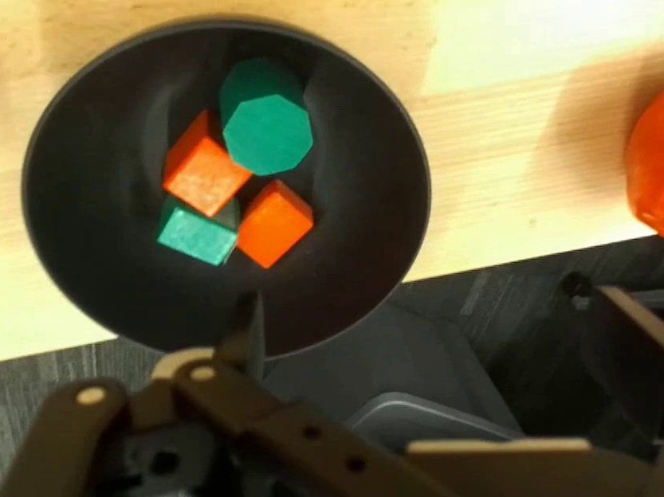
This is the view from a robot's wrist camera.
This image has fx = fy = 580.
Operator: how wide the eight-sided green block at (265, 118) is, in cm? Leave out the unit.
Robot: 3.5
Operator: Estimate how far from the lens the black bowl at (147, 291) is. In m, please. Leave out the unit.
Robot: 0.298
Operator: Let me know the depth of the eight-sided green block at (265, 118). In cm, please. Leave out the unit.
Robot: 24.7
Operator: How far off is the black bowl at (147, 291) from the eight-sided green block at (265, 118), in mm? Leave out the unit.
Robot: 111
